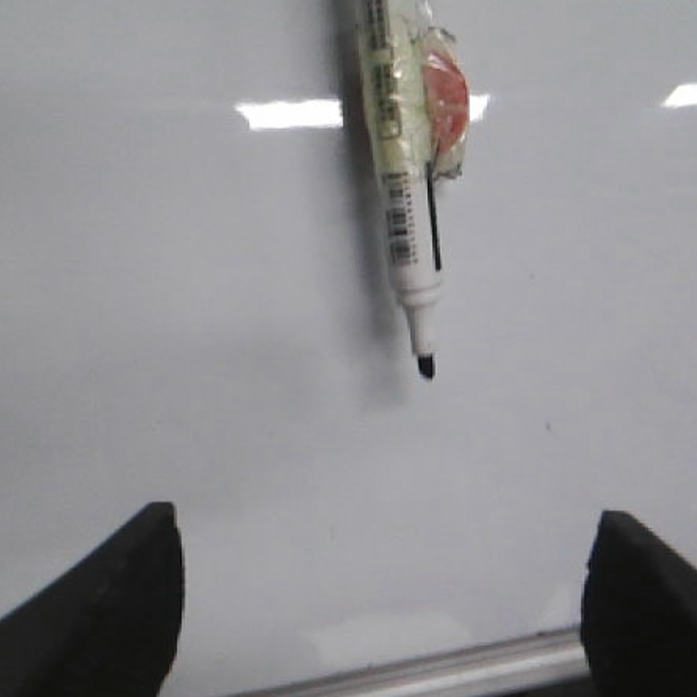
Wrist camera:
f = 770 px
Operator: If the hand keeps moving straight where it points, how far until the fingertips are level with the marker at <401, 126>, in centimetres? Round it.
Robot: 10 cm
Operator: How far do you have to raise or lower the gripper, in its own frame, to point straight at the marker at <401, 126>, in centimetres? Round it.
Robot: 5 cm up
